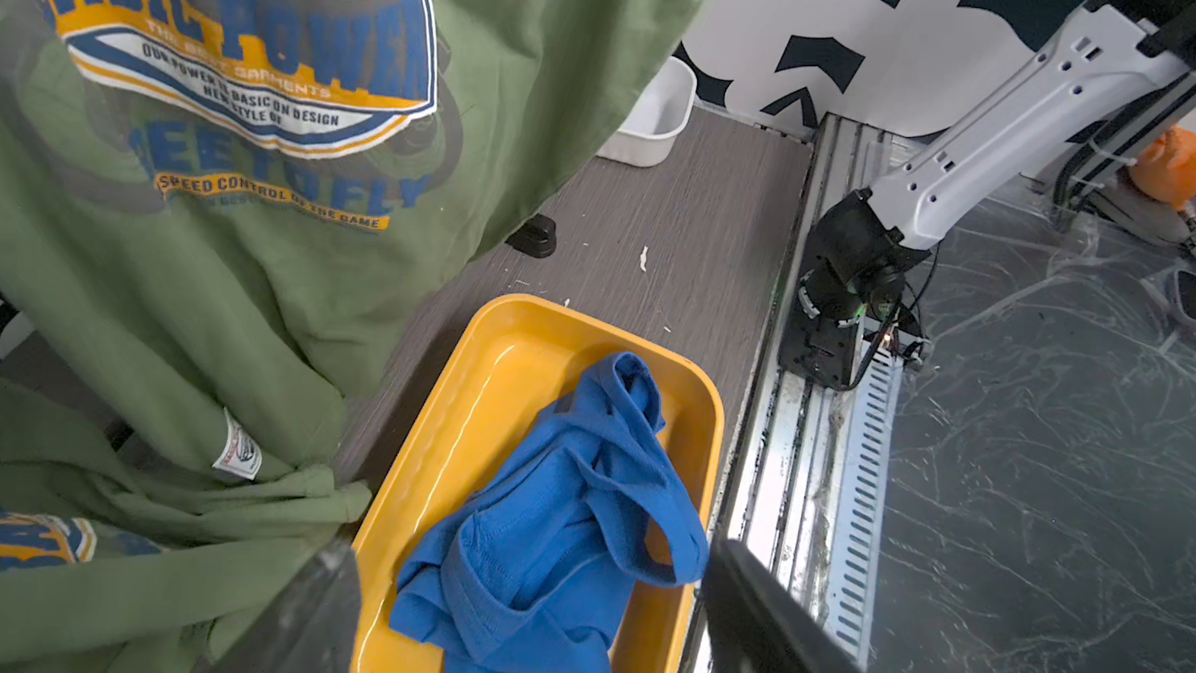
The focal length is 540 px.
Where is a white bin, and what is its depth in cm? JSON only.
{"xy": [638, 146], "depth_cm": 70.3}
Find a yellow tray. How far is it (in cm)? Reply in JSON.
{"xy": [531, 343], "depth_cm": 57.3}
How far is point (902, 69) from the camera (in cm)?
71.3
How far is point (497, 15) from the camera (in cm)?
23.7
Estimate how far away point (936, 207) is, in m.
0.472
